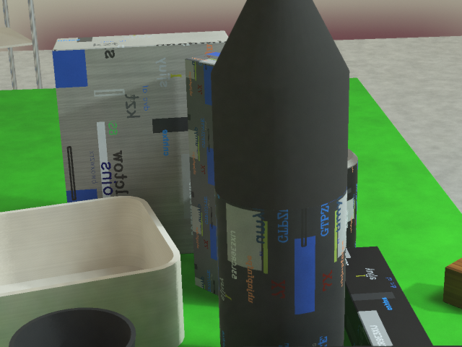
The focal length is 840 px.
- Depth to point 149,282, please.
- roughly 0.634 metres
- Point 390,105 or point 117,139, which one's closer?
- point 117,139
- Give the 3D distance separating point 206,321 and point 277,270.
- roughly 0.186 metres
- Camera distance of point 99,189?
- roughly 0.793 metres
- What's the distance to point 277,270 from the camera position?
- roughly 0.534 metres
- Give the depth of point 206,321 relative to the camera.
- roughly 0.702 metres
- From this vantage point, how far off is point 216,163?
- roughly 0.542 metres
